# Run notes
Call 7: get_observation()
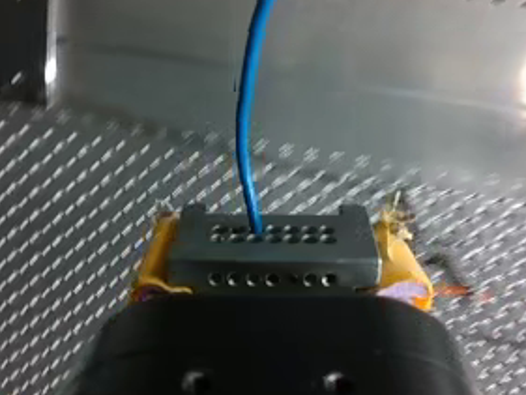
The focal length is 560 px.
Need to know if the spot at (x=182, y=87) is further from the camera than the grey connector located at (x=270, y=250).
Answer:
yes
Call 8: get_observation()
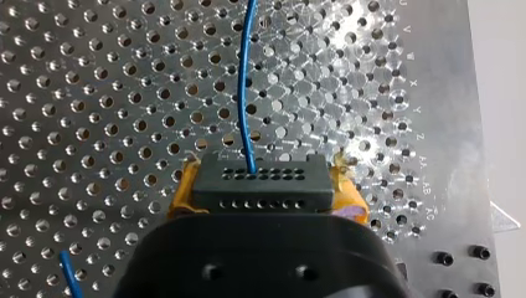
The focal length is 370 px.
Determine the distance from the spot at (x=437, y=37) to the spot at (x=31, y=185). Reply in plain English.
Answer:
Roughly 321 mm.
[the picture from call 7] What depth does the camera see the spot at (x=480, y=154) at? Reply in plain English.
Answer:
Approximately 424 mm.
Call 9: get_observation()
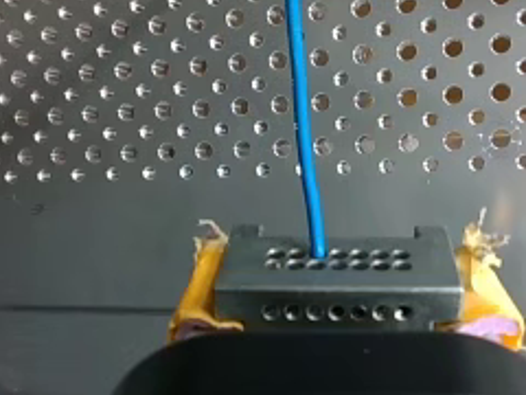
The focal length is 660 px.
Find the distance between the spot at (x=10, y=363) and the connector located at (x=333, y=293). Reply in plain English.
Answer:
I get 309 mm.
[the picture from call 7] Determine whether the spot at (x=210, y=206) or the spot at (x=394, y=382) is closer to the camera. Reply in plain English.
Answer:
I'd say the spot at (x=394, y=382).
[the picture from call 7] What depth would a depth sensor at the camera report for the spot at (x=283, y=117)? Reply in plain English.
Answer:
It's 432 mm away.
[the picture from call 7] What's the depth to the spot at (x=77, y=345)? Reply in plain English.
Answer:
512 mm.
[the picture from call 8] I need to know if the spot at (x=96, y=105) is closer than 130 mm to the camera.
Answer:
no
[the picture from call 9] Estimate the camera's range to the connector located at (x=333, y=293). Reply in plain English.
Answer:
I'd say 111 mm.
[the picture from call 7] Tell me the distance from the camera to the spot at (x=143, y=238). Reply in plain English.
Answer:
475 mm or so.
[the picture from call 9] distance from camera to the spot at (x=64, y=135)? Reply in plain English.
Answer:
About 350 mm from the camera.
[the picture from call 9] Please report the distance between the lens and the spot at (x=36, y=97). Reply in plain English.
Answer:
The camera is 357 mm from the spot at (x=36, y=97).
